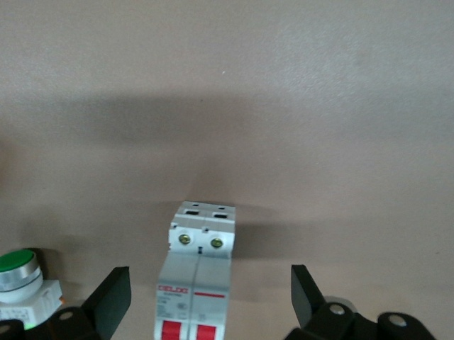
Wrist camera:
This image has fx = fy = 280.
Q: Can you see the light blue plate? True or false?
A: false
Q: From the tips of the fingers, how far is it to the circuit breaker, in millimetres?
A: 19
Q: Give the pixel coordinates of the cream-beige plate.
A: no cream-beige plate in view
